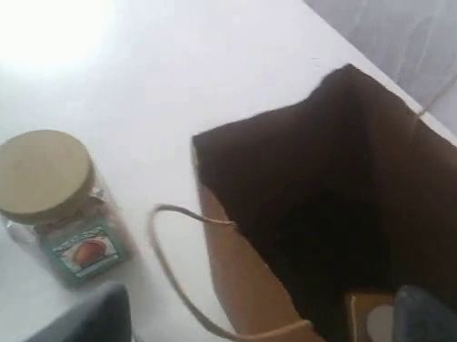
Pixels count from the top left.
* **end effector tip to the yellow juice bottle seen at (375, 340) distance (centimetres):** 26
* **tool tip to the bag seen at (244, 263) (centimetres):** 16
